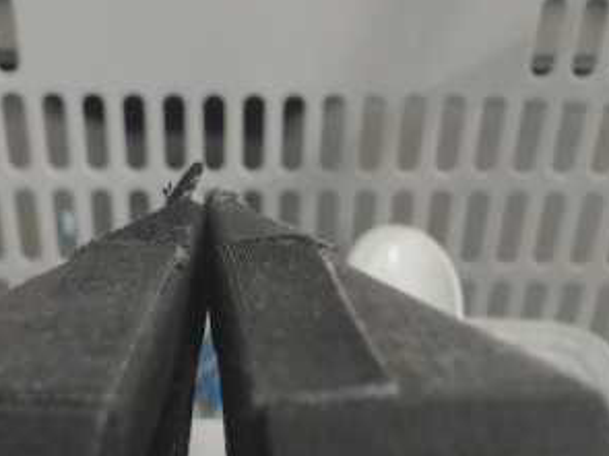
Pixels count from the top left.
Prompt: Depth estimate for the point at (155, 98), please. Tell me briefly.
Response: Approximately 521 mm.

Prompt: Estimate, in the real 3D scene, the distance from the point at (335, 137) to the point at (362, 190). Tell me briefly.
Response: About 35 mm, straight-line.

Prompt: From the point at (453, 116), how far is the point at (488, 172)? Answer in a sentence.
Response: The distance is about 28 mm.

